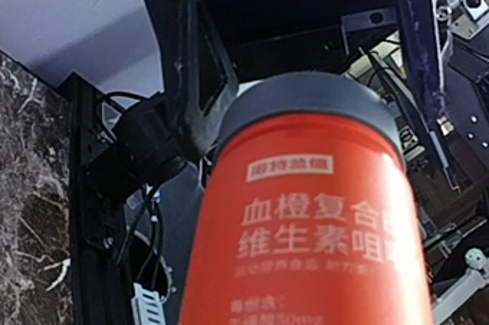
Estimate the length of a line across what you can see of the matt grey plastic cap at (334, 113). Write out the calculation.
Physical size ≈ 4.3 cm
Opposite edges: (228, 110), (392, 115)
Size in the image = √((392 − 228)² + (115 − 110)²) = 164 px
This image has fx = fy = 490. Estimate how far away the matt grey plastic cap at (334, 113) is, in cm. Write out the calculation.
Depth = focal length × physical size ÷ size in the image = 490 × 4.3 ÷ 164 = 12.8 cm
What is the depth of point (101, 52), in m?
0.690
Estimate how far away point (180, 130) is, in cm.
14.1
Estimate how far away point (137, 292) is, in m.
0.518
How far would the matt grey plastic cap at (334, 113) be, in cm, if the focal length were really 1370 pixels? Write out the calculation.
Depth = focal length × physical size ÷ size in the image = 1370 × 4.3 ÷ 164 = 35.9 cm
